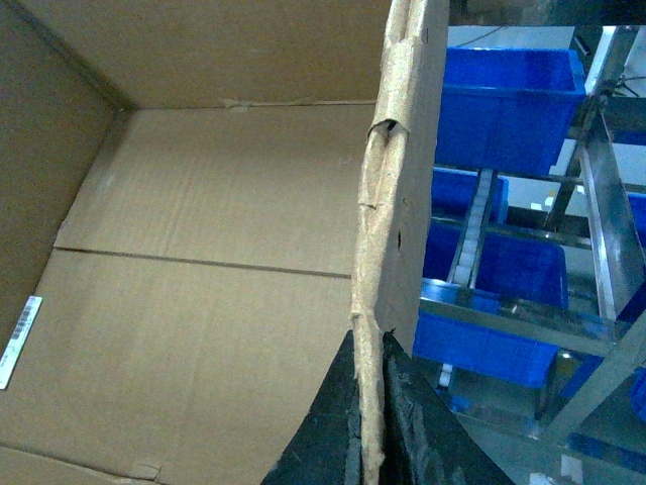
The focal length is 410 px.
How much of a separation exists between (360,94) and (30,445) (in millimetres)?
353

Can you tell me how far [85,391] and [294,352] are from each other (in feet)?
0.515

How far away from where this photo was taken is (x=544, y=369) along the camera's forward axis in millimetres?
828

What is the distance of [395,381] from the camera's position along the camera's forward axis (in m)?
0.077

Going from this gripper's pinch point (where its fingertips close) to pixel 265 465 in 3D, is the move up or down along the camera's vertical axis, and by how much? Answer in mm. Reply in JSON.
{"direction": "down", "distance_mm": 109}

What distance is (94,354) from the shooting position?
29.7cm

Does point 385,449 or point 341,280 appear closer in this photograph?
point 385,449

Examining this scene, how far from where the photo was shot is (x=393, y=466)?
2.86 inches

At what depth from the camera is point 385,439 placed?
0.075 metres

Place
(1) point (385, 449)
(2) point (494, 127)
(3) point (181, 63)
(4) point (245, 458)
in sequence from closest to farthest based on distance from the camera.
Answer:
(1) point (385, 449)
(4) point (245, 458)
(3) point (181, 63)
(2) point (494, 127)

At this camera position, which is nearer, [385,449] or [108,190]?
[385,449]

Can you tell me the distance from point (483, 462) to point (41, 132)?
0.391 metres

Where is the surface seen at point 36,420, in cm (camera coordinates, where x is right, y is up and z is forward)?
(-20.9, -12.2, 28.9)

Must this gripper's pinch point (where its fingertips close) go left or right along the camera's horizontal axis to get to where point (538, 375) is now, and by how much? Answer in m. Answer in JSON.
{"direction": "right", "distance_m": 0.433}

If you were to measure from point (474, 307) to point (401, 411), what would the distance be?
21.51 inches

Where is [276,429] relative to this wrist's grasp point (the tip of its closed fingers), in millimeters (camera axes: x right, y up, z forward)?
(-42, -89, 149)

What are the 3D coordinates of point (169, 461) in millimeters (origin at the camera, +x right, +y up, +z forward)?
(-103, -135, 258)

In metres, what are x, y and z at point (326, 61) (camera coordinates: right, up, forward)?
(-0.002, 0.139, 0.295)

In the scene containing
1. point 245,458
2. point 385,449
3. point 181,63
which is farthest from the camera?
point 181,63

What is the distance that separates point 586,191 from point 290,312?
854 mm

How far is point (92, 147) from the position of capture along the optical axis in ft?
1.221

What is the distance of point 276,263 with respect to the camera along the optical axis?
0.956 feet

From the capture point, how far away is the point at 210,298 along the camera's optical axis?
0.293 metres

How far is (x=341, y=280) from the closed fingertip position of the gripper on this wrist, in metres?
0.177

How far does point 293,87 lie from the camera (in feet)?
1.081

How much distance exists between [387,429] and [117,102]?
1.346ft
